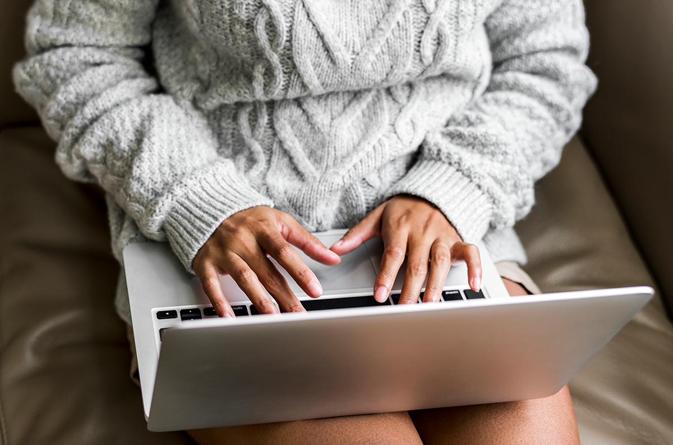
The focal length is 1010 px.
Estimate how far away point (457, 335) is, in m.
0.67
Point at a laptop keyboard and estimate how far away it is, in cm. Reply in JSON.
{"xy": [309, 304], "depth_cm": 79.2}
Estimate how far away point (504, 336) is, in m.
0.68
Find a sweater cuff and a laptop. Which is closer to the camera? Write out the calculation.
Sweater cuff: pixel (448, 195), depth: about 87.1 cm
Laptop: pixel (353, 344), depth: about 65.6 cm
Compare the depths: 65.6 < 87.1
Answer: laptop
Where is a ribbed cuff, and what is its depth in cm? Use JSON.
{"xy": [207, 208], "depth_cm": 83.4}
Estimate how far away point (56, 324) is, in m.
0.93
